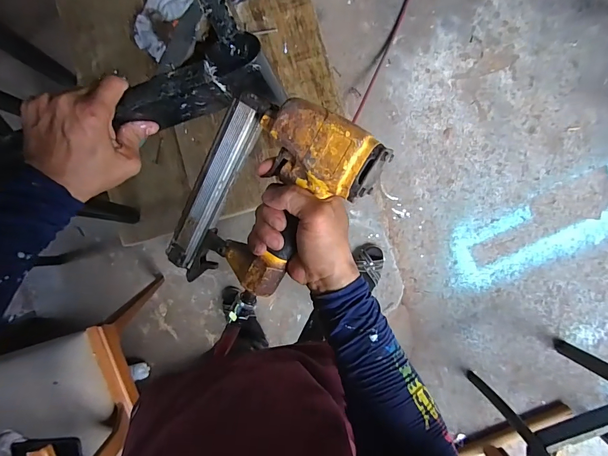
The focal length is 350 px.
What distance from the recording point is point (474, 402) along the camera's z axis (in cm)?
139.0

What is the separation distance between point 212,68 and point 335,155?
6.03 inches

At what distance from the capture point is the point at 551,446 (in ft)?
3.246

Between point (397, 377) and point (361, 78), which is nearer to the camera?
point (397, 377)

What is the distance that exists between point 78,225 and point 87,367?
0.608m

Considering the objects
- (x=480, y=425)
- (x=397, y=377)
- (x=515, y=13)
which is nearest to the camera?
(x=397, y=377)

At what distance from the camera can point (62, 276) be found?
1.340 m

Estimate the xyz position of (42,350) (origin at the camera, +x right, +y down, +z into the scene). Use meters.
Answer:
(-0.676, 0.317, 0.914)

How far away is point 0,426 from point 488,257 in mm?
1584

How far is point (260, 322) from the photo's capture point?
126.6 centimetres

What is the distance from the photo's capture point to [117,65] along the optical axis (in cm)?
80.6

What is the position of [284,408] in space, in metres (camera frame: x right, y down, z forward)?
(-0.020, 0.182, 0.357)

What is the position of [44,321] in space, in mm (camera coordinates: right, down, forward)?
(-953, 344, 1301)

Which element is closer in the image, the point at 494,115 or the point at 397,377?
the point at 397,377

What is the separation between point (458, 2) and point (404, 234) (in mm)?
853

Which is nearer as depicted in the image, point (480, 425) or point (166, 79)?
point (166, 79)

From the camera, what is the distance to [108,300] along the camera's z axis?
1327mm

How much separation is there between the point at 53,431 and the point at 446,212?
1.372m

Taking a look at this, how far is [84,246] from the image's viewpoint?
4.376ft

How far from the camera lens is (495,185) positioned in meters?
1.321

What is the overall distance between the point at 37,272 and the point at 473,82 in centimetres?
177.0

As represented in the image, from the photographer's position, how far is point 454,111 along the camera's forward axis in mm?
1302

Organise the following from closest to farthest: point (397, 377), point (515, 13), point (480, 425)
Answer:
point (397, 377) → point (515, 13) → point (480, 425)
